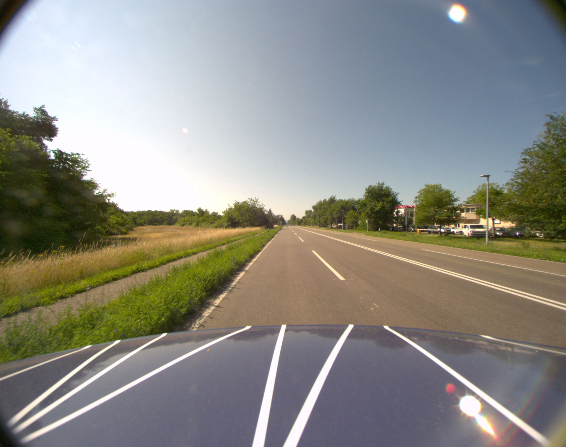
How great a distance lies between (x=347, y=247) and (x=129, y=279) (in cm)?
1121

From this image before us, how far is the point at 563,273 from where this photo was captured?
6.56 meters

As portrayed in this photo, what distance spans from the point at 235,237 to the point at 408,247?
59.2 ft

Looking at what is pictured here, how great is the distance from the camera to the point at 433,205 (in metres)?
26.0

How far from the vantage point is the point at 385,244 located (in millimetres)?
15022

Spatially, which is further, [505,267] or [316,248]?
[316,248]

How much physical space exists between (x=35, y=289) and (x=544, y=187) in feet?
87.3

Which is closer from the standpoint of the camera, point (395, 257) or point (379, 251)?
point (395, 257)

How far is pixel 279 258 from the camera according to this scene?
9.61 metres

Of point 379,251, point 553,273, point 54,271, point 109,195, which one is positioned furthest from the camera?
point 109,195

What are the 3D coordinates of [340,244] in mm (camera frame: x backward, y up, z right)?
(-14664, -1403, 4164)

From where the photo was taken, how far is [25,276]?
17.0 ft

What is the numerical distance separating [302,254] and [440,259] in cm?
630

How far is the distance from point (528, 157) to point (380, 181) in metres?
26.6

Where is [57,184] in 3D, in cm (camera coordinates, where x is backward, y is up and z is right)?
(-2056, 422, -2349)

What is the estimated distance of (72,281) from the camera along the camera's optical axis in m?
6.11

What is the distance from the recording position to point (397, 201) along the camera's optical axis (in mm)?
41204

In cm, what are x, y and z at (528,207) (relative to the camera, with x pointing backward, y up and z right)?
(-1608, 147, 1981)

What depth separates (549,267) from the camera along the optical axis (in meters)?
7.55

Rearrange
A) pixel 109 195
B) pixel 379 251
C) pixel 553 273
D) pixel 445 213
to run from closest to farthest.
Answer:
pixel 553 273, pixel 379 251, pixel 445 213, pixel 109 195

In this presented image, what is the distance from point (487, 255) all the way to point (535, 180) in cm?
957

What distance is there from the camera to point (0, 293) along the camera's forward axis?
14.6ft

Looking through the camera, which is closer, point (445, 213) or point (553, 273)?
point (553, 273)
